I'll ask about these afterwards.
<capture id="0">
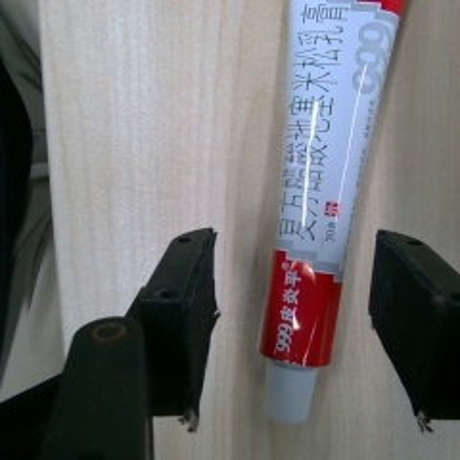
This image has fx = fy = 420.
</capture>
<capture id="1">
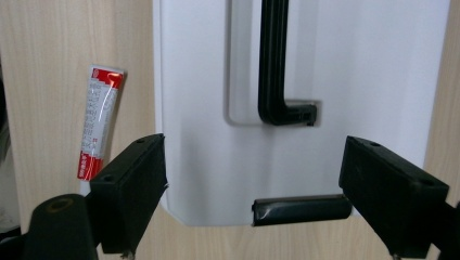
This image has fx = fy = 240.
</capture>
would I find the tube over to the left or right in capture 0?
right
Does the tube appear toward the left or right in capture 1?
left
